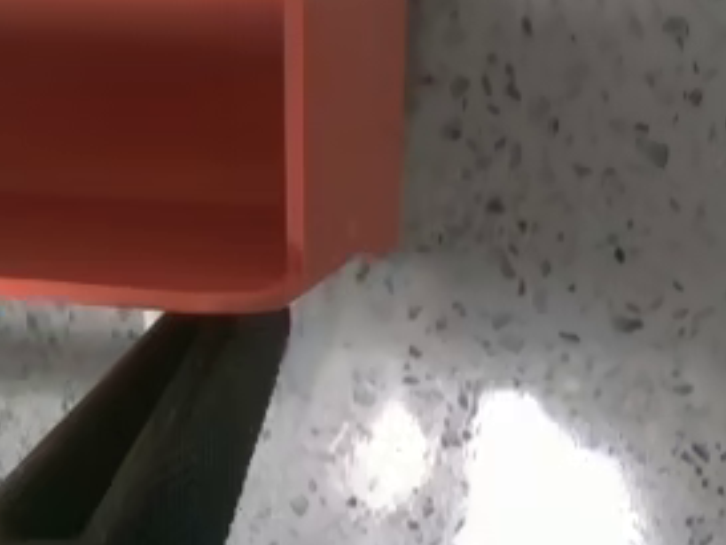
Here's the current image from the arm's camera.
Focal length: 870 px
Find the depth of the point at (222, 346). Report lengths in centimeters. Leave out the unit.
10.2

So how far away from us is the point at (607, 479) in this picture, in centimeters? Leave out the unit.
16.1

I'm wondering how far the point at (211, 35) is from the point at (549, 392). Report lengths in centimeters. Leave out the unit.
8.9

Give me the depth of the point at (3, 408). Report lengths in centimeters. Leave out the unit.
18.8

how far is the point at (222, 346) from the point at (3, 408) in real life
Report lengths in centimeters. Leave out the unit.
10.4

